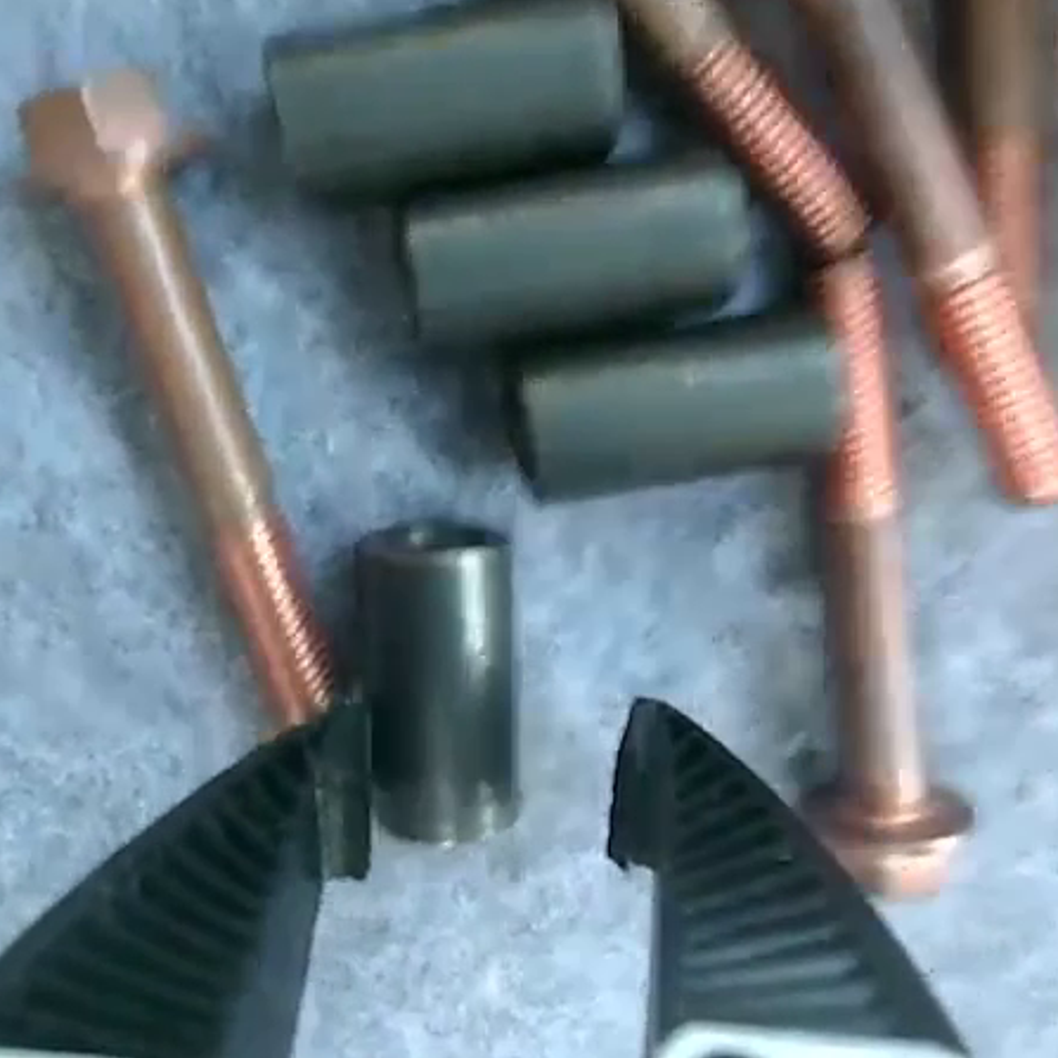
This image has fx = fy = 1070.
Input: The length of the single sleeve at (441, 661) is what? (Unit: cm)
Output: About 3.6 cm
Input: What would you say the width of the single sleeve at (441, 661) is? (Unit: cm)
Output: About 2.0 cm
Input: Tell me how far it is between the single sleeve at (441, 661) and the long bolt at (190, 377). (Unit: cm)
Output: About 4.0 cm
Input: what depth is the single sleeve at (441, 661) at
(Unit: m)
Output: About 0.117 m
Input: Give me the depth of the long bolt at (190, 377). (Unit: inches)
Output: About 4.3 in
